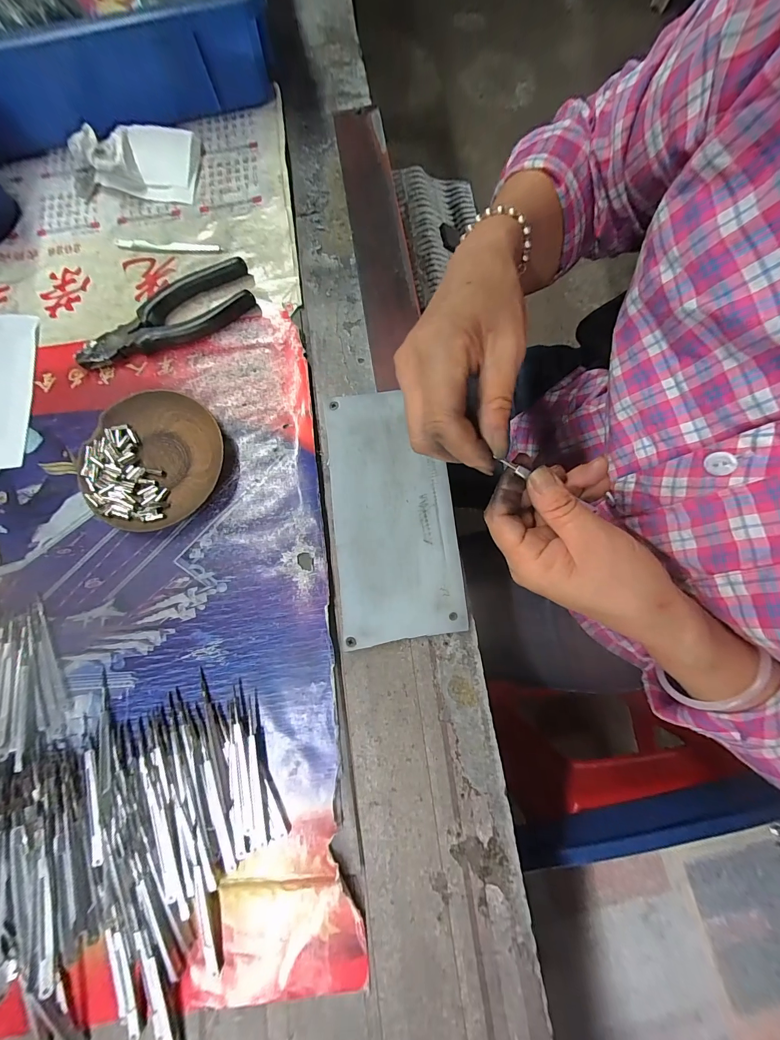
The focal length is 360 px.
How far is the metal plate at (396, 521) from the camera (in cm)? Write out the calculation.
Opposite edges: (377, 392), (407, 639)
Actual size across the view ≈ 19.6 cm
Size in the image = √((407 - 377)² + (639 - 392)²) = 249 px
Distance = focal length × actual size / size in the image = 360 × 19.6 / 249 = 28.3 cm
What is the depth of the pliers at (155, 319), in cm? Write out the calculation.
Opposite edges: (76, 360), (248, 275)
Actual size across the view ≈ 17.3 cm
Size in the image = √((248 - 76)² + (360 - 275)²) = 192 px
Distance = focal length × actual size / size in the image = 360 × 17.3 / 192 = 32.4 cm
